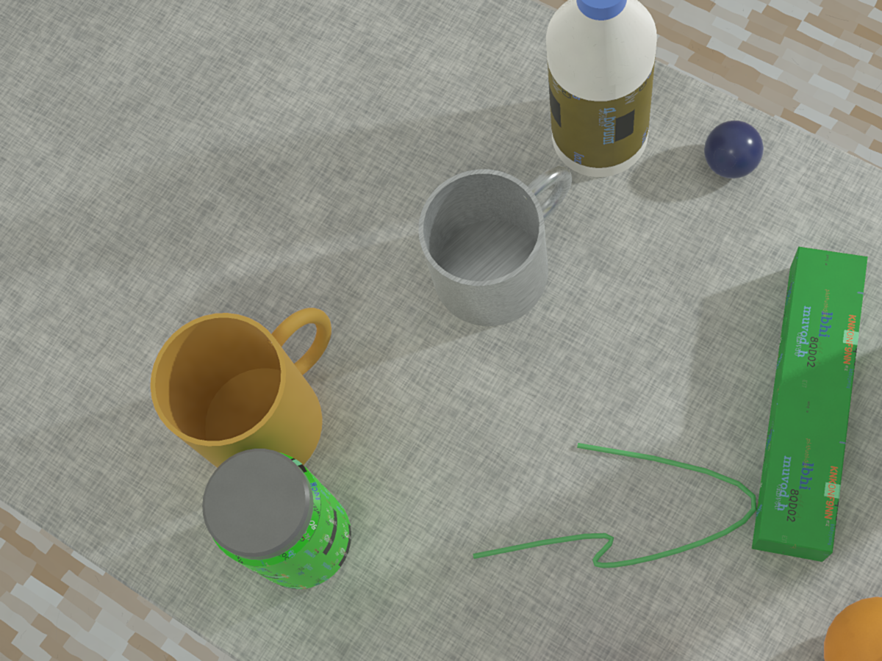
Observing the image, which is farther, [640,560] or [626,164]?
[626,164]

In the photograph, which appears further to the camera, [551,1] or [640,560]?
[551,1]

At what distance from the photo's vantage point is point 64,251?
0.953 metres

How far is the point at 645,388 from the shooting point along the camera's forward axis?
34.40 inches

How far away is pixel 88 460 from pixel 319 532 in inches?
8.61

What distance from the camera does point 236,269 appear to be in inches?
36.75

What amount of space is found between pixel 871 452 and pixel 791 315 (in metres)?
0.103

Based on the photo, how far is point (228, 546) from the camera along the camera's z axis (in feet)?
2.422

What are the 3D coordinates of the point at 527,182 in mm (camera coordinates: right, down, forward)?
(61, -105, 930)

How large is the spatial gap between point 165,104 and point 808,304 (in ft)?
1.603

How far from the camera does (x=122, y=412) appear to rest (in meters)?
0.909

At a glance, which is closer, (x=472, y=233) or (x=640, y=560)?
(x=640, y=560)

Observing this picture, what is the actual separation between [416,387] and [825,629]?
0.304 metres

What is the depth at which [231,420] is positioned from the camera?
89.4 cm

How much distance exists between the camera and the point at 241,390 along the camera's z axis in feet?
2.952

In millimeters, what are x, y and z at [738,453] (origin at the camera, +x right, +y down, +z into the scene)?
(194, 80, 853)

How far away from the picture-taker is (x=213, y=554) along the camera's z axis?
870 millimetres

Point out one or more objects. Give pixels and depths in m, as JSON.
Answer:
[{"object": "ball", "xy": [733, 149], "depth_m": 0.880}]
